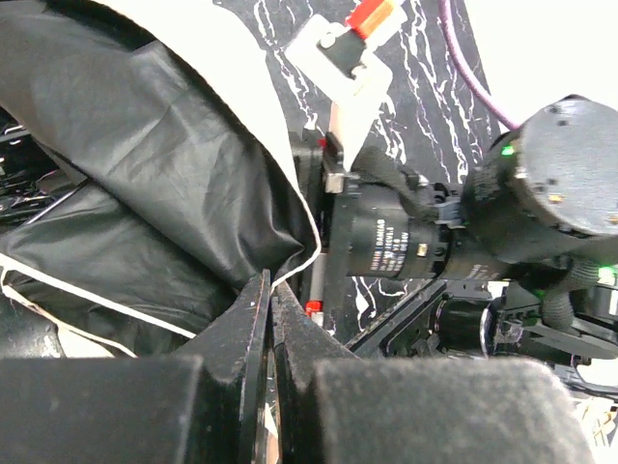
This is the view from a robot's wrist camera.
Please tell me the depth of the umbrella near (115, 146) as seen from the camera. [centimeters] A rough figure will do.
Looks like 13 centimeters.

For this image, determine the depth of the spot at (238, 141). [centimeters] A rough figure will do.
The spot at (238, 141) sits about 15 centimeters away.

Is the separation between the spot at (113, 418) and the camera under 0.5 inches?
Nope.

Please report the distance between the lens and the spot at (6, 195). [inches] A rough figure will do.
9 inches or so.

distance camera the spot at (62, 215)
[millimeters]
130 millimeters or so.

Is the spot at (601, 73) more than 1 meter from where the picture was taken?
Nope.

